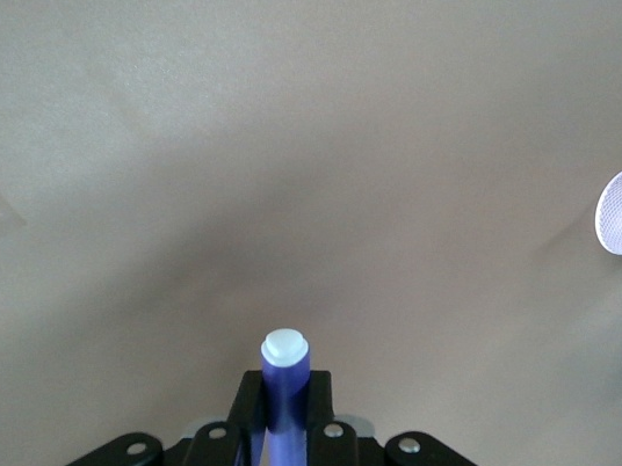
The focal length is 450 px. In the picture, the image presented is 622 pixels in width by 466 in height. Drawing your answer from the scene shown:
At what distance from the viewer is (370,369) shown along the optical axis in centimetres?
36.5

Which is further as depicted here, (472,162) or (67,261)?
(472,162)

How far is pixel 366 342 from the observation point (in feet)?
1.176

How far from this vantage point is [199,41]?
10.83 inches

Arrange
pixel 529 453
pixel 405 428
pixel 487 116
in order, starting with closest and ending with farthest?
pixel 487 116, pixel 405 428, pixel 529 453

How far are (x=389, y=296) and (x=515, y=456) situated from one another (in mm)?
233

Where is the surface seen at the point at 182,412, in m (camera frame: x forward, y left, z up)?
(0.326, 0.093, -0.130)

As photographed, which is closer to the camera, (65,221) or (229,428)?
(229,428)

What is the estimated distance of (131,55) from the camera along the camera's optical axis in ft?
0.874

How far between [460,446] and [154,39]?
41.5 centimetres

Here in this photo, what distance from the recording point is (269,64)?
29.1 cm

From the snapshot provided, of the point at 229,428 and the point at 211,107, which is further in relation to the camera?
the point at 211,107

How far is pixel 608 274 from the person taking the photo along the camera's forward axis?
16.56 inches

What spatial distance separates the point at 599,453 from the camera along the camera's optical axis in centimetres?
47.4

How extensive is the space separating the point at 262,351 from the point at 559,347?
0.379 metres

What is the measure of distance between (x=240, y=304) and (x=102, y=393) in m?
0.110

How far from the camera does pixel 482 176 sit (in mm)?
357

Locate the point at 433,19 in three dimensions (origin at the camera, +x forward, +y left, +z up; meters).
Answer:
(0.316, -0.087, 0.153)

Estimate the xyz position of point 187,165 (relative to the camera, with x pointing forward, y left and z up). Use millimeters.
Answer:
(290, 80, 44)

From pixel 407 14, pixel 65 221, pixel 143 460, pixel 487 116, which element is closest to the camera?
pixel 143 460

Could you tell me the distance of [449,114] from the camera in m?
0.336

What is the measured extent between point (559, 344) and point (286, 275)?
28.1cm

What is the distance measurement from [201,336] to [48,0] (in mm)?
226
